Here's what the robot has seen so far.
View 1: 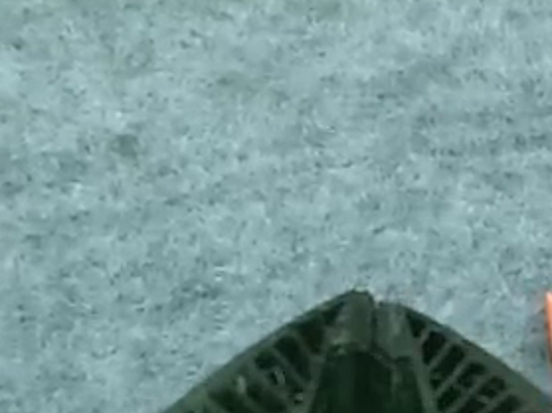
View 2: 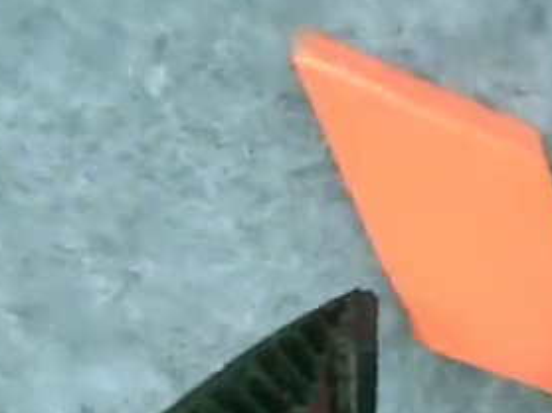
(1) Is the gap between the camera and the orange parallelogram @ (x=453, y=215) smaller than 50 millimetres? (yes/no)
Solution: no
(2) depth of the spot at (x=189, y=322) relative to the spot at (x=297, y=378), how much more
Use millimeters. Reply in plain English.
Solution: Depth-wise, the spot at (x=189, y=322) exceeds the spot at (x=297, y=378) by 38 millimetres.
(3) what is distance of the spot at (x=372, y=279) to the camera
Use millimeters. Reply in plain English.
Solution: From the lens, the spot at (x=372, y=279) is about 136 millimetres away.
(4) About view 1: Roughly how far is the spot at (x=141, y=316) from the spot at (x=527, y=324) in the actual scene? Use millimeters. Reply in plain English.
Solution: The vector from the spot at (x=141, y=316) to the spot at (x=527, y=324) has a length of 75 millimetres.
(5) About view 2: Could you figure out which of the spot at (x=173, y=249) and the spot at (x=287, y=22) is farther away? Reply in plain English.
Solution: As for the spot at (x=173, y=249) and the spot at (x=287, y=22), the farther away is the spot at (x=173, y=249).
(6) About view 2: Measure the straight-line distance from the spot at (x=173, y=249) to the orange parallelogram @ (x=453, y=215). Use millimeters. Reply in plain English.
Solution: The straight-line distance between the spot at (x=173, y=249) and the orange parallelogram @ (x=453, y=215) is 45 millimetres.
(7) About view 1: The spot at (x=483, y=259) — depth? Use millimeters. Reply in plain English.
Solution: The spot at (x=483, y=259) is at a depth of 172 millimetres.
